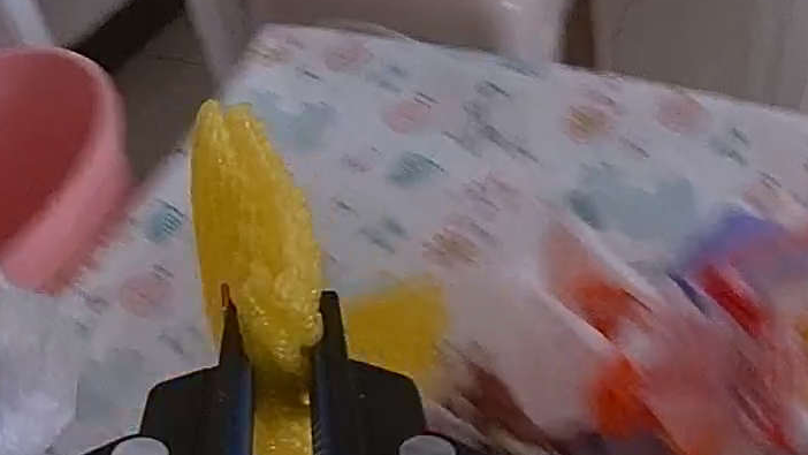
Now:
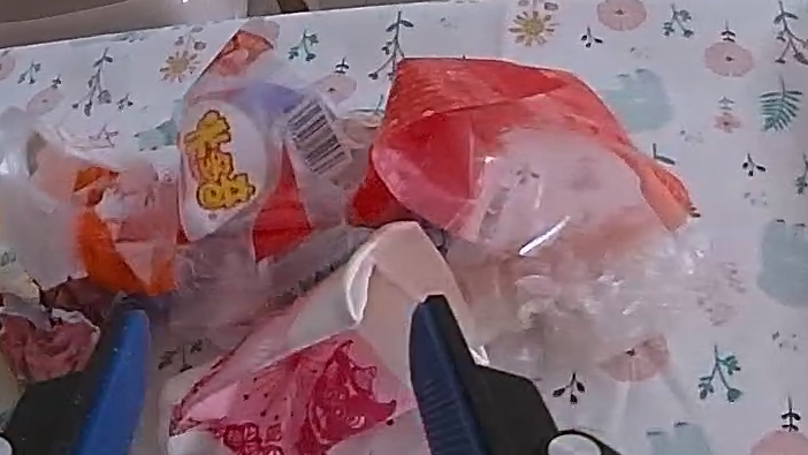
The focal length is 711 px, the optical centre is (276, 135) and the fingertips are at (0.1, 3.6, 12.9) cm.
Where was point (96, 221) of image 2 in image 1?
[624, 363]
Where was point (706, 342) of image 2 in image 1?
out of view
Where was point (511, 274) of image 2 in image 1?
out of view
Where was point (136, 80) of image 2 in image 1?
[536, 126]
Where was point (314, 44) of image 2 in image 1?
[745, 146]
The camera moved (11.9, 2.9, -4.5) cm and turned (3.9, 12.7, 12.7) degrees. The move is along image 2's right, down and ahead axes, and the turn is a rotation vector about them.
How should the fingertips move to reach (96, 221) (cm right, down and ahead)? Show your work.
In image 1: (624, 363)
Lens distortion: too large to triangulate
Depth by eye ≈ 20.9 cm
Right of the camera = (x − centre x) × depth ÷ focal length = (96 − 276) × 20.9 ÷ 711 = -5.3 cm
Down from the camera = (y − centre y) × depth ÷ focal length = (221 − 135) × 20.9 ÷ 711 = 2.5 cm
From the fingertips = (right, down, depth) − fingertips = (-5.3, 2.5, 20.9) − (0.1, 3.6, 12.9) = (-5.4, -1.1, 8.0) cm
Is that point where the fingertips would close? no
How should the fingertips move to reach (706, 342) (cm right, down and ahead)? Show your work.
In image 1: out of view, so can't triangulate
Depth by eye ≈ 18.2 cm
Right of the camera ≈ 13.2 cm
Down from the camera ≈ 6.4 cm
From the fingertips = (right, down, depth) − fingertips = (13.2, 6.4, 18.2) − (0.1, 3.6, 12.9) = (13.1, 2.8, 5.3) cm
Is that point where the fingertips would close? no
